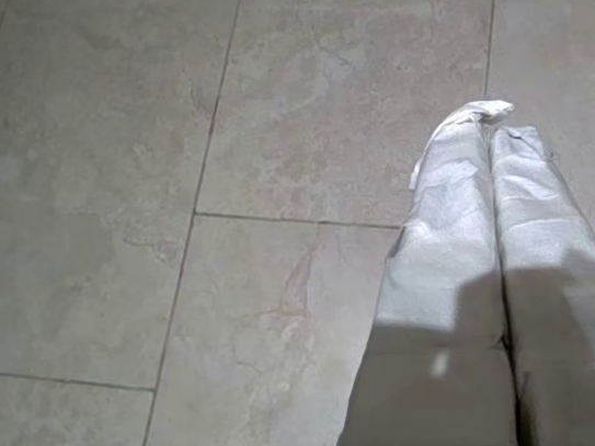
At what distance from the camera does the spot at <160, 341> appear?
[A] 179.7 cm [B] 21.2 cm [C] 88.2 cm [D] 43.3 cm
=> [C] 88.2 cm
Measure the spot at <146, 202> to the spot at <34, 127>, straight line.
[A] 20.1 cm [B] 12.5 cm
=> [A] 20.1 cm
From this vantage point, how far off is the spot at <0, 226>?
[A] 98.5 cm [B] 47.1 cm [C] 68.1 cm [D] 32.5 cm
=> [A] 98.5 cm
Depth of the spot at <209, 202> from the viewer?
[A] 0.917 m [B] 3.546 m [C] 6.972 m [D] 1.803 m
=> [A] 0.917 m
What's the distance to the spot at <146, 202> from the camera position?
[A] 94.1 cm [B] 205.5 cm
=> [A] 94.1 cm
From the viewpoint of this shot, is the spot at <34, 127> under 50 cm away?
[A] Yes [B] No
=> [B] No
